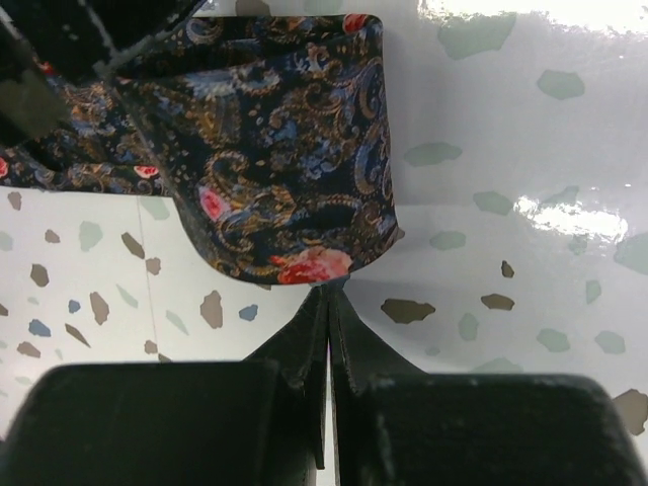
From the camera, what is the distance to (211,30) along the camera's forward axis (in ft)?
0.41

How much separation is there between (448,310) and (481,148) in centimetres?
5.7

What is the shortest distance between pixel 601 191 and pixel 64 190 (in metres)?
0.20

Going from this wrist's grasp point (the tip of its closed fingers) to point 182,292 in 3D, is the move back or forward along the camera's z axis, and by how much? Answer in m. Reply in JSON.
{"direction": "forward", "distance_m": 0.031}

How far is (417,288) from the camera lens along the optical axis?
0.14m

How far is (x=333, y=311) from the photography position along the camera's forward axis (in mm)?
117

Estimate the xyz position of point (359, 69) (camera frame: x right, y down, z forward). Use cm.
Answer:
(0.6, -3.7, 8.2)

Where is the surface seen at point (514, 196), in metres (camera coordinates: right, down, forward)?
(0.055, -0.016, 0.119)

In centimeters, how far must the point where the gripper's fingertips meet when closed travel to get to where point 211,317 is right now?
6.3

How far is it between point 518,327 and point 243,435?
0.13 metres

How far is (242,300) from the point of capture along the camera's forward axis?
6.72 inches

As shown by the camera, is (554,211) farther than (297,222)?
Yes

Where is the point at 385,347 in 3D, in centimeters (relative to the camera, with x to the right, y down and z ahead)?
(1.2, 2.2, 8.9)

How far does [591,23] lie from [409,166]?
0.06 m

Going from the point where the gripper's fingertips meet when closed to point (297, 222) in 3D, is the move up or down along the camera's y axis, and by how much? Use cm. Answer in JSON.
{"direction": "up", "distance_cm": 2.4}

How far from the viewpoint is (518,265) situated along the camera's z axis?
127 mm

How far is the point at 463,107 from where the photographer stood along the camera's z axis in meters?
0.11

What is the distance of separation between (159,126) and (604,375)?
153 millimetres

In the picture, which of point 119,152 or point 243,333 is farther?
point 243,333

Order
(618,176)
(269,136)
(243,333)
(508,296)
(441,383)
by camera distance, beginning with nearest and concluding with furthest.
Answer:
(441,383)
(269,136)
(618,176)
(508,296)
(243,333)

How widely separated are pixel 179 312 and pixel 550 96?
16.9 cm

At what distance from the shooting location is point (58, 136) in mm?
149

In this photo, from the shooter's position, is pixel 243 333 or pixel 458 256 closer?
pixel 458 256

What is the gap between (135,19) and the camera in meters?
0.07

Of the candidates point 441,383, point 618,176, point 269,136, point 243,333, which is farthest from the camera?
point 243,333

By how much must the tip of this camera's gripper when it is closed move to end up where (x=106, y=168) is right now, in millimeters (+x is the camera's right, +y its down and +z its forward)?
(-87, -50, 6)

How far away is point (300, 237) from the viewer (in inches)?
3.72
